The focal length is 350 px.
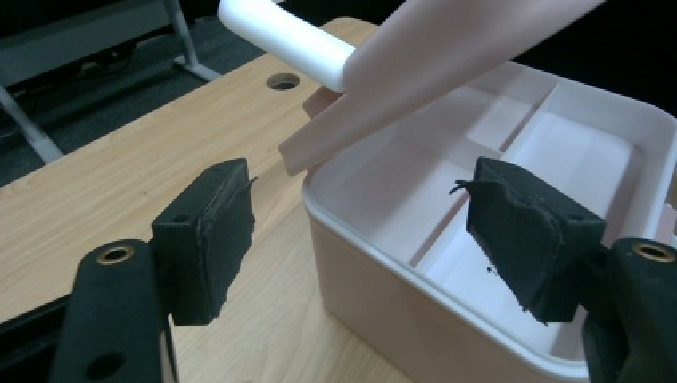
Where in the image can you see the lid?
(447, 55)

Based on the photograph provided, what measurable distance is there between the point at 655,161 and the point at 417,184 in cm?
14.4

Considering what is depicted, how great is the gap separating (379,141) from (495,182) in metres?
0.150

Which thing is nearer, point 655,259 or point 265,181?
point 655,259

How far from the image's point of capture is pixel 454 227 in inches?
7.42

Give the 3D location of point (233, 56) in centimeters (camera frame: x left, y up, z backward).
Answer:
(57.5, 74.3, -189.7)

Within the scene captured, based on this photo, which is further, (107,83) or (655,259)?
(107,83)

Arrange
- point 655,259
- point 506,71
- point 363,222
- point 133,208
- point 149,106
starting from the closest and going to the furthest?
point 655,259, point 363,222, point 506,71, point 133,208, point 149,106

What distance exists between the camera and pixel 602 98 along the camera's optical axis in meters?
0.245

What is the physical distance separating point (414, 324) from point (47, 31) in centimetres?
177.3

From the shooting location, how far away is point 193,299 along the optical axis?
0.249 ft

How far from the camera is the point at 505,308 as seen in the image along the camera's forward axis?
16.6cm

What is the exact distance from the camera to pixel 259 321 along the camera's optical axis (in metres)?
0.269

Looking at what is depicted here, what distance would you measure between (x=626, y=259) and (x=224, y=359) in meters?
0.256

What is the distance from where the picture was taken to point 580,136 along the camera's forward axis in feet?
0.828

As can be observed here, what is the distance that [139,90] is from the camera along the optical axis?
1.712m

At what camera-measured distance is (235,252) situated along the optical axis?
0.091 meters

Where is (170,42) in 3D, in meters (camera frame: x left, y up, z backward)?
(1.006, 0.893, -2.055)
